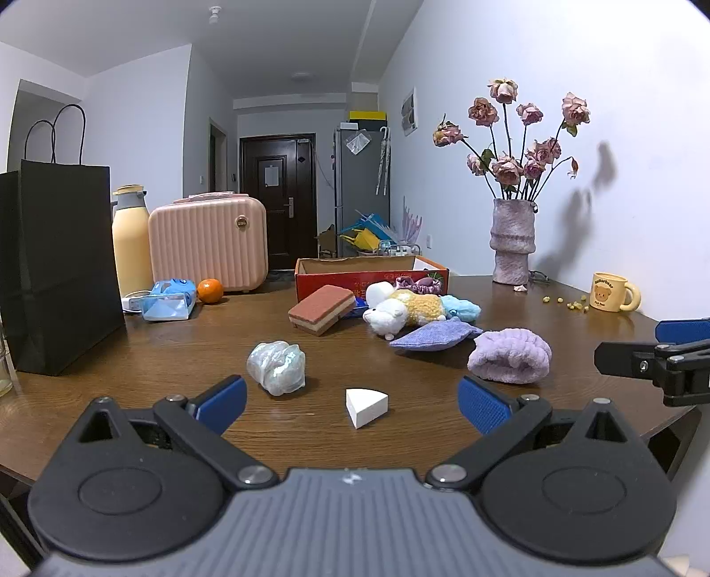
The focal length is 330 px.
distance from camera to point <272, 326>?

58.0 centimeters.

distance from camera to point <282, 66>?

320.4 centimeters.

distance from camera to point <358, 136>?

313.5 centimeters.

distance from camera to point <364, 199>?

332.6 centimeters.

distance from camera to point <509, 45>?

93.2 centimeters.

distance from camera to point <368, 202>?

333.8 centimeters.

